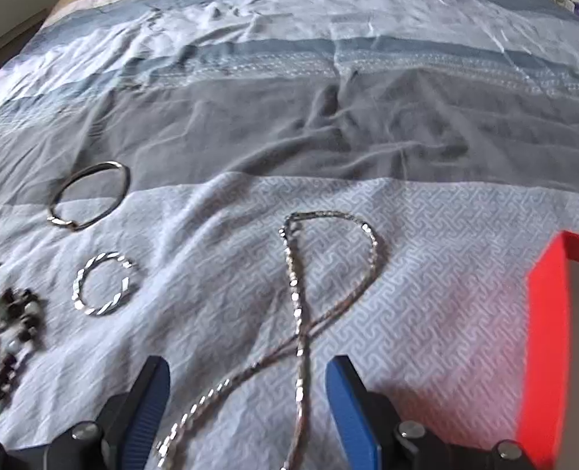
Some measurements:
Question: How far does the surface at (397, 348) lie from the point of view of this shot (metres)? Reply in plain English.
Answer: The distance from the camera to the surface at (397, 348) is 0.137 m.

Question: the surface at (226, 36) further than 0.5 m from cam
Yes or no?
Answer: No.

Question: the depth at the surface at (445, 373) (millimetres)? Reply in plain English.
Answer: From the viewpoint of this photo, the surface at (445, 373) is 127 mm away.

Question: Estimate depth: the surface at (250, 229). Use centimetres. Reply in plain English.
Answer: Along the camera's viewing axis, the surface at (250, 229) is 18.4 cm out.

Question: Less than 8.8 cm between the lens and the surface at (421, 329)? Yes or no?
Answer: No.

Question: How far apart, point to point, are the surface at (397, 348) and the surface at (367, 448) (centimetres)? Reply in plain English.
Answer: The vector from the surface at (397, 348) to the surface at (367, 448) has a length of 7.0 cm.

